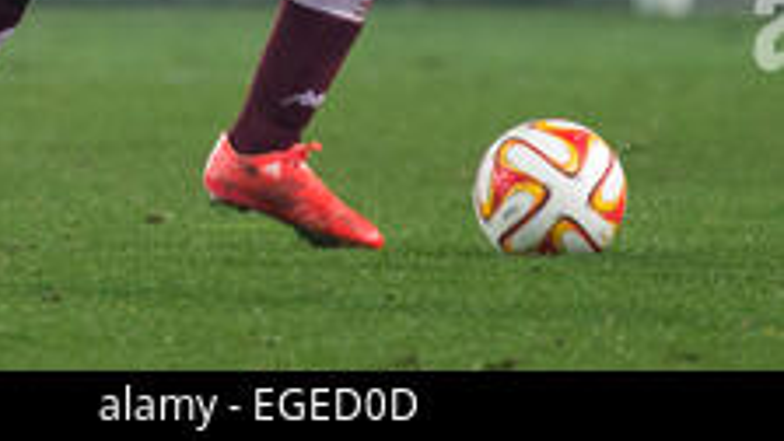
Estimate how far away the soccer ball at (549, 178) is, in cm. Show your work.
Opposite edges: (472, 190), (628, 190)
Actual size ≈ 23.4 cm
Apparent size = 628 - 472 = 156 px
Focal length ≈ 6100 px
Distance from the camera = focal length · actual size / apparent size = 6100 · 23.4 / 156 = 915.0 cm
